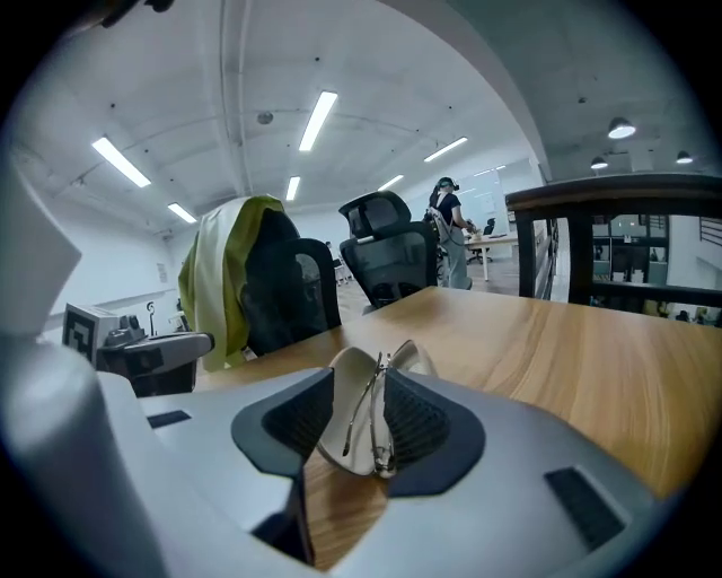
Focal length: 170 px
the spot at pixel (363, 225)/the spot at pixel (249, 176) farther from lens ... the spot at pixel (249, 176)
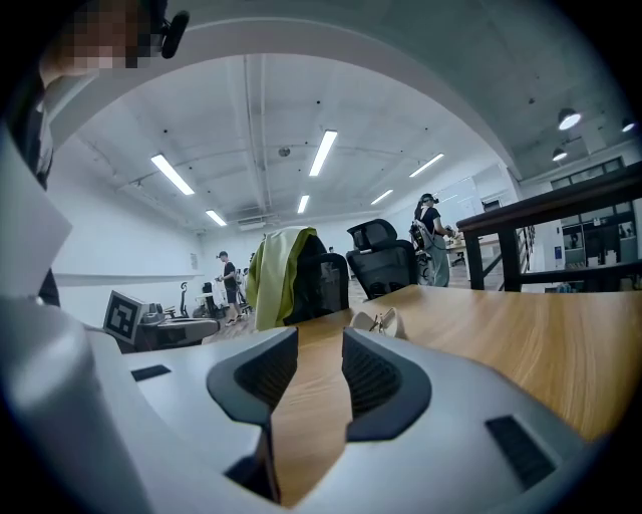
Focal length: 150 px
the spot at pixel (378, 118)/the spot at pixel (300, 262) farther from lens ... the spot at pixel (378, 118)
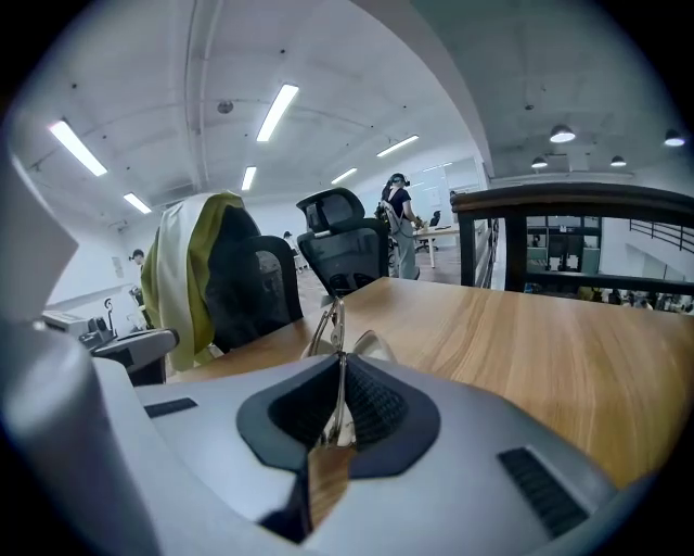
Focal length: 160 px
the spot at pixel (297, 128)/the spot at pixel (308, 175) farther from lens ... the spot at pixel (308, 175)
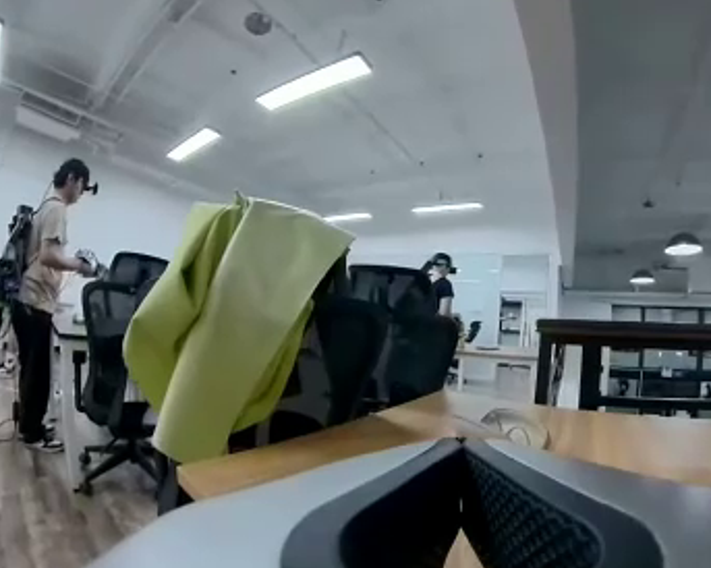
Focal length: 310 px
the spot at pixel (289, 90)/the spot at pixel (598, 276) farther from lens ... the spot at pixel (598, 276)
